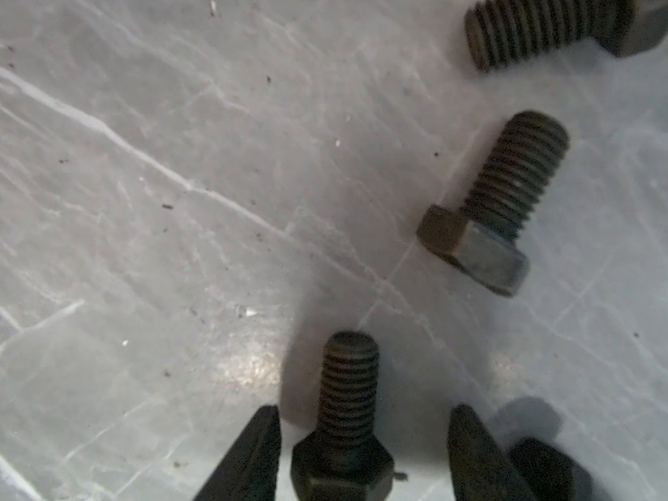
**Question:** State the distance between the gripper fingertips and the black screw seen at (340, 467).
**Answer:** 1.1 centimeters.

